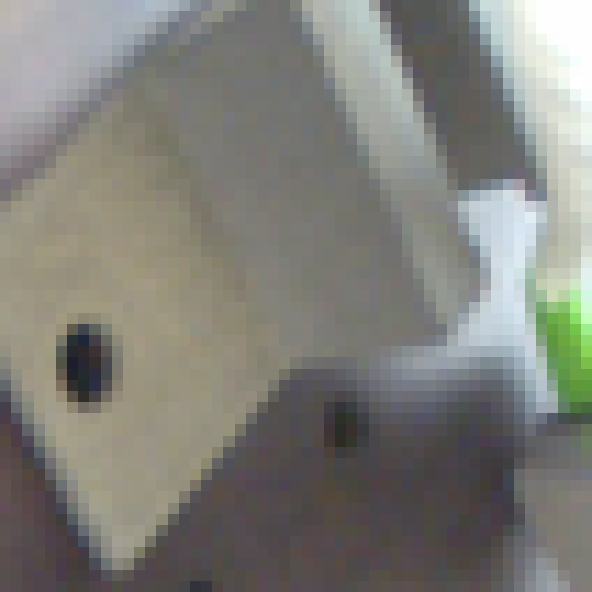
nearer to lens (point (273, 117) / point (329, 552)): point (273, 117)
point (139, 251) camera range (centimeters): 12
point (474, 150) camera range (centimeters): 13
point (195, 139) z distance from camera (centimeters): 12
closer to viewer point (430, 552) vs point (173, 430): point (173, 430)
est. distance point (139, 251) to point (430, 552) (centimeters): 5
